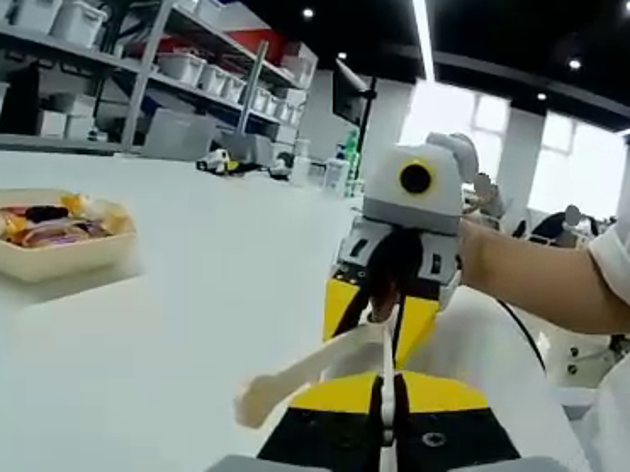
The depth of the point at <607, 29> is 7 feet.
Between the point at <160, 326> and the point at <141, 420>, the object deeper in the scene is the point at <160, 326>.
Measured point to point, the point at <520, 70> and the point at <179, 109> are 13 feet apart.
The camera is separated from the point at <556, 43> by 9 feet.
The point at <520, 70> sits 12 feet from the camera.
